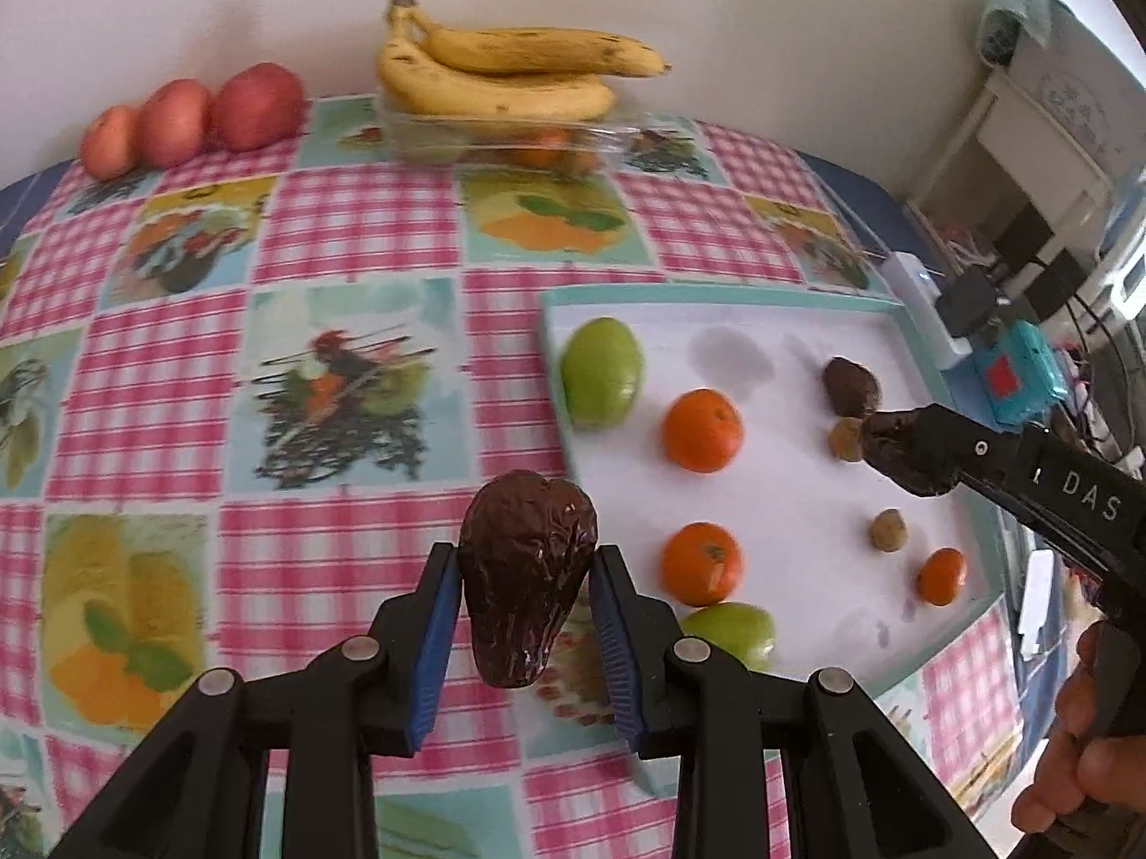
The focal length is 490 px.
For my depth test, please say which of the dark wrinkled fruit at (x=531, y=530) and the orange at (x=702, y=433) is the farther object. orange
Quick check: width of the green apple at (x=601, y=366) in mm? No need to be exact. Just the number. 37
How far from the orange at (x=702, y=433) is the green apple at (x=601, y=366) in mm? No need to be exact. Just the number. 54
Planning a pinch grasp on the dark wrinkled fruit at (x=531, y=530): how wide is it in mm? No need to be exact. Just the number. 30
